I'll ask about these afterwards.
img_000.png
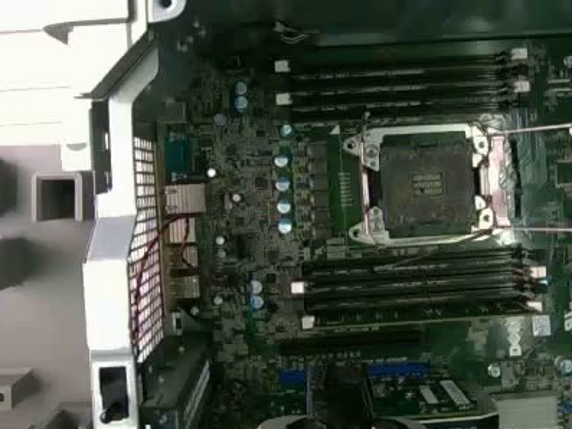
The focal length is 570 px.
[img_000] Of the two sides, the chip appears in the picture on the right.
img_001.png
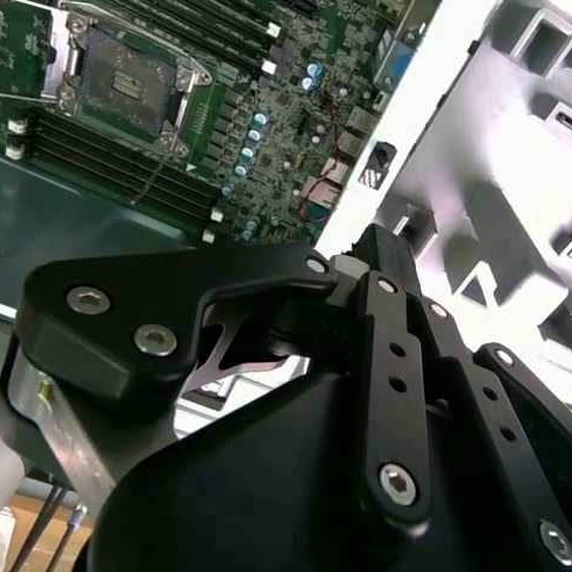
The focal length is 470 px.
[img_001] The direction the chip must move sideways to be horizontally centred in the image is right.
